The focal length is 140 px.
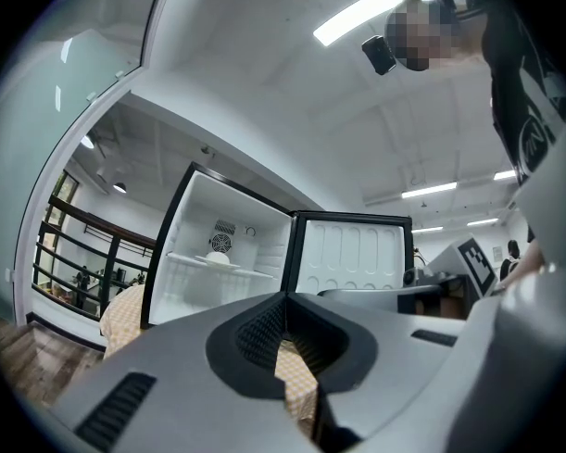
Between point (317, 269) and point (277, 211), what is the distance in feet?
0.805

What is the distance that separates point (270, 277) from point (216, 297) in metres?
0.254

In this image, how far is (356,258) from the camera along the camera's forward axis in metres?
0.416

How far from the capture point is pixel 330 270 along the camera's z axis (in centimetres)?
42.9

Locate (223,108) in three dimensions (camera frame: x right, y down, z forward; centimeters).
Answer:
(-69.9, -140.0, 129.6)

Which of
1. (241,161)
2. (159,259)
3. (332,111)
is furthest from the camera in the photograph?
(332,111)

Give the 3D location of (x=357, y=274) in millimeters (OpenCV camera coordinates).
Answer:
(233, 152, 400)

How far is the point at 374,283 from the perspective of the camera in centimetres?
37.5

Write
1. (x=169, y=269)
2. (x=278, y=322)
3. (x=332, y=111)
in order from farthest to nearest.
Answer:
(x=332, y=111) → (x=169, y=269) → (x=278, y=322)

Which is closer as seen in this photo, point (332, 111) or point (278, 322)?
point (278, 322)

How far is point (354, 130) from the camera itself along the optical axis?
200.1 cm

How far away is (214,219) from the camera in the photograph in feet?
1.819

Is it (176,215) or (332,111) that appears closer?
(176,215)

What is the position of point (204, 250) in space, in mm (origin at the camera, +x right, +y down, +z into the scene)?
(-313, 97, 511)

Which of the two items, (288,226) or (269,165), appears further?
(269,165)

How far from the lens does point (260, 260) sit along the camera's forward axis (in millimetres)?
603

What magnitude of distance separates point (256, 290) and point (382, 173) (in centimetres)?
352.2

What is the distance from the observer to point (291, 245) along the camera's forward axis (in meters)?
0.507

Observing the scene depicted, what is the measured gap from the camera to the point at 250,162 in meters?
1.584

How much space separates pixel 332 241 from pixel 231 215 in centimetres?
42.9

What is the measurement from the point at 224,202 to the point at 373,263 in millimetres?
554

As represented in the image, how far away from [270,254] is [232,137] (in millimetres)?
1454

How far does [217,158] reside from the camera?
2463mm
